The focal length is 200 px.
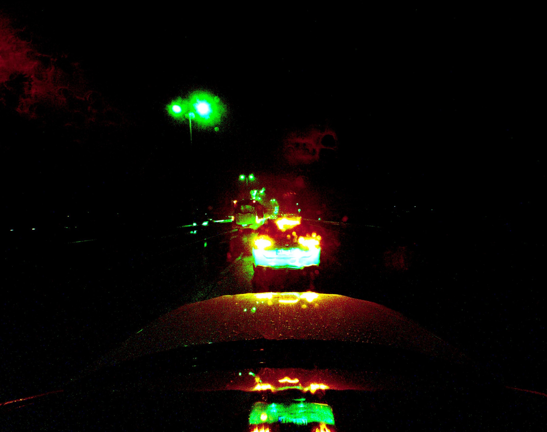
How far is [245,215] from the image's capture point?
18828 mm

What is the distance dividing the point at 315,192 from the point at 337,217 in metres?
15.0

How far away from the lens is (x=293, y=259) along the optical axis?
4.69 metres

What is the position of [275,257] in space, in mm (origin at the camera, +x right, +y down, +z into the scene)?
(-48, 979, 4755)

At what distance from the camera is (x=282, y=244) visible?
477cm

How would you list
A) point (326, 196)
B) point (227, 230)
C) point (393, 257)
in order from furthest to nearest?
point (326, 196) → point (227, 230) → point (393, 257)

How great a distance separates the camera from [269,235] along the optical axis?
191 inches

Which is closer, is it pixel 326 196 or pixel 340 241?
pixel 340 241

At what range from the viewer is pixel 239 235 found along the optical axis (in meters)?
18.9

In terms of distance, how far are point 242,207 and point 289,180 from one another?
1447 centimetres

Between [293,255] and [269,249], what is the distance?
58 centimetres

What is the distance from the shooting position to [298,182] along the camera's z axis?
493 cm

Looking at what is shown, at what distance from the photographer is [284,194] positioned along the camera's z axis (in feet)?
15.8

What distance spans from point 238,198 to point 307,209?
59.2 meters

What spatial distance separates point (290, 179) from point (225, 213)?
2629 inches

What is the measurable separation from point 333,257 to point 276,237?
3303 millimetres

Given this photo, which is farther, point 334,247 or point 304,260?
point 334,247

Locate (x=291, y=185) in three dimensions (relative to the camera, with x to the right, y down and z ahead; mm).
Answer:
(336, -685, 4934)

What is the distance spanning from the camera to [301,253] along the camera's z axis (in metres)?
4.76

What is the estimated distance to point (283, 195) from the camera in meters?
4.92

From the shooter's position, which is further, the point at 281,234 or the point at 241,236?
the point at 241,236

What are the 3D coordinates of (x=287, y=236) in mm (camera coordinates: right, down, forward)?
(230, 499, 4802)

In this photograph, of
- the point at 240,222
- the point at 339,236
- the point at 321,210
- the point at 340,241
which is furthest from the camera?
the point at 321,210
